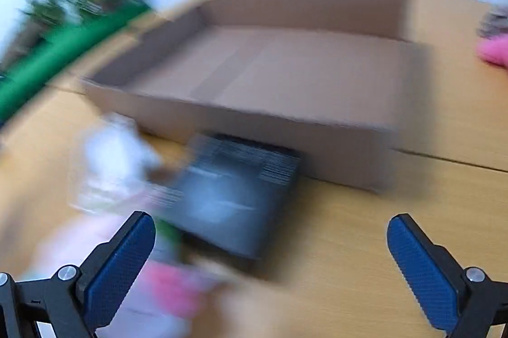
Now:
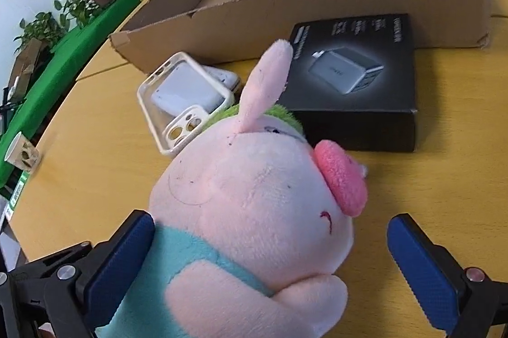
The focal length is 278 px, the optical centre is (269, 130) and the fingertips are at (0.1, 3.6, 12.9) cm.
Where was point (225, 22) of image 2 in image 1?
[160, 109]
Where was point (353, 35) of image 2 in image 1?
[251, 166]
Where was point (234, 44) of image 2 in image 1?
[167, 127]
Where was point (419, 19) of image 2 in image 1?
[317, 157]
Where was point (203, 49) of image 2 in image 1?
[144, 120]
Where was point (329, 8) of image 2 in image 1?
[244, 130]
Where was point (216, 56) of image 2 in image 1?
[153, 129]
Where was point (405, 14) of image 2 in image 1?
[304, 152]
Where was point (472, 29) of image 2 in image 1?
[364, 176]
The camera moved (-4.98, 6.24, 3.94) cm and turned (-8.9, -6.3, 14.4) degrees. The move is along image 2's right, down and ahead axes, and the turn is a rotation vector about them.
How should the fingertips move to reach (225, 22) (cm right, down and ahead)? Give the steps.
Match in image 1: (160, 109)
Lens distortion: too large to triangulate
Estimated depth: about 24.9 cm
Right of the camera: about -4.2 cm
Down from the camera: about -10.3 cm
Offset = (right, down, depth) - fingertips = (-4.2, -10.3, 24.9) - (0.1, 3.6, 12.9) = (-4.3, -13.9, 12.0) cm
Would the fingertips close on that exact spot? no
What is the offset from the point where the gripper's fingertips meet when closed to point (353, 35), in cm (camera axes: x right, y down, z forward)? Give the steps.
Match in image 1: (251, 166)
Lens distortion: too large to triangulate
Estimated depth: about 18.5 cm
Right of the camera: about 6.1 cm
Down from the camera: about -6.8 cm
Offset = (right, down, depth) - fingertips = (6.1, -6.8, 18.5) - (0.1, 3.6, 12.9) = (6.0, -10.4, 5.6) cm
Would the fingertips close on that exact spot? no
